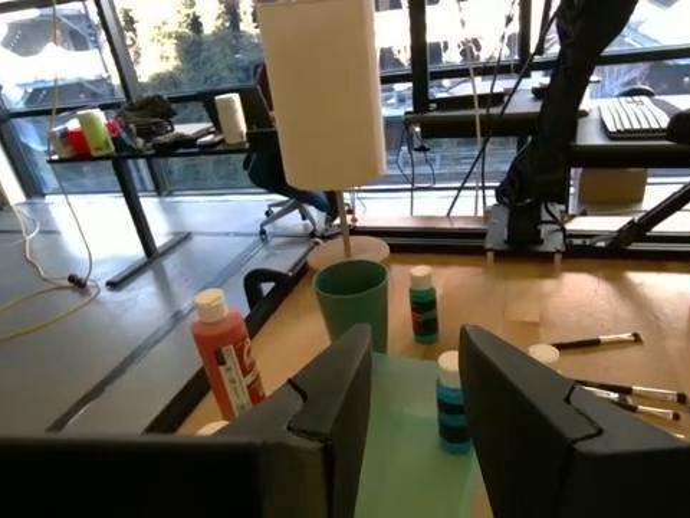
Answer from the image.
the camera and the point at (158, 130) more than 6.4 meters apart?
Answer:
No.
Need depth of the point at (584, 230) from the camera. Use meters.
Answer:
0.78 meters.
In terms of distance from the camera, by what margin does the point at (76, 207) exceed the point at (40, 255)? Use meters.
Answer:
0.86 meters.
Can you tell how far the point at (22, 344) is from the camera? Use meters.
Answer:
2.41 meters.
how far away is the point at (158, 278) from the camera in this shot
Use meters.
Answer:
2.90 meters.
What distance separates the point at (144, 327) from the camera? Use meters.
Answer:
2.39 meters.
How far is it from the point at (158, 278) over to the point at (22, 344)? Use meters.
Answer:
0.76 meters.
